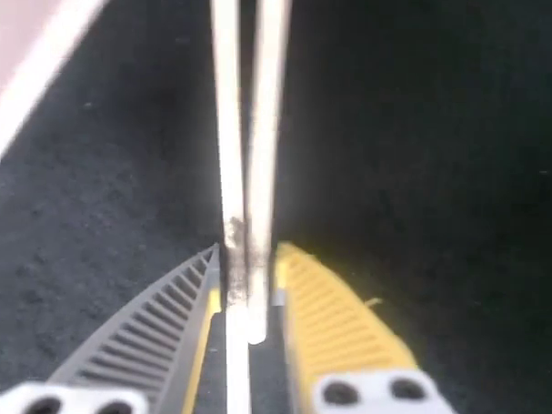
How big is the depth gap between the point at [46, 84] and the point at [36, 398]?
It's 4 centimetres deeper.
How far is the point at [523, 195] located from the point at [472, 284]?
About 3 centimetres apart.
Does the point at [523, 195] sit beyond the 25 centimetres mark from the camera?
No
